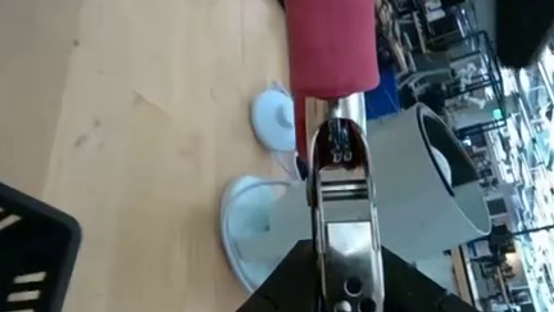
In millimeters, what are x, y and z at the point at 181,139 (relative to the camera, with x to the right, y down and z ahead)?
(-75, -12, 331)

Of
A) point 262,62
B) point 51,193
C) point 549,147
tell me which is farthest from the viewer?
point 549,147

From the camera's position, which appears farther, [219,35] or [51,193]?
[219,35]

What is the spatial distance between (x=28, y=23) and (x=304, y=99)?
210 mm

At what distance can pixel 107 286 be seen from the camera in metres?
0.232

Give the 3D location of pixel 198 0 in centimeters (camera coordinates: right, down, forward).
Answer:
(-7.5, -14.8, 41.2)

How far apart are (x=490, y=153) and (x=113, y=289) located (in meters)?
3.372

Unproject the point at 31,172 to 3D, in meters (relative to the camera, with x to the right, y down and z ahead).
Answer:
(-0.123, 0.009, 0.212)

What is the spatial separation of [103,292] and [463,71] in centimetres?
318.1

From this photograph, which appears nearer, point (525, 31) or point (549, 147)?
point (525, 31)

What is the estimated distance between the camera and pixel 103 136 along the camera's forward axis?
0.260m

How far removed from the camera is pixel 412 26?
3055 millimetres

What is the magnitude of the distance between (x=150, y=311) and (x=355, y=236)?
215 mm

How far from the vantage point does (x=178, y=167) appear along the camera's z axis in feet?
1.043

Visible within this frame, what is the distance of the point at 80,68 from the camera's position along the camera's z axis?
0.259 metres

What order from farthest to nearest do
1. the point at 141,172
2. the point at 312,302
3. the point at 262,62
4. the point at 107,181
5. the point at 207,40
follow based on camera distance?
1. the point at 262,62
2. the point at 207,40
3. the point at 141,172
4. the point at 107,181
5. the point at 312,302

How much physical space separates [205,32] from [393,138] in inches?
8.73

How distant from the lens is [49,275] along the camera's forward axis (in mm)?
147

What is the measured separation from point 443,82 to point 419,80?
166 millimetres

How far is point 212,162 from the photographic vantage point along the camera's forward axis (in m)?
0.361

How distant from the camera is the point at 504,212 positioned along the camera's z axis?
10.162ft

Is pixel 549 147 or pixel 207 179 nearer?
pixel 207 179

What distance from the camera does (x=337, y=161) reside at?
0.276 feet
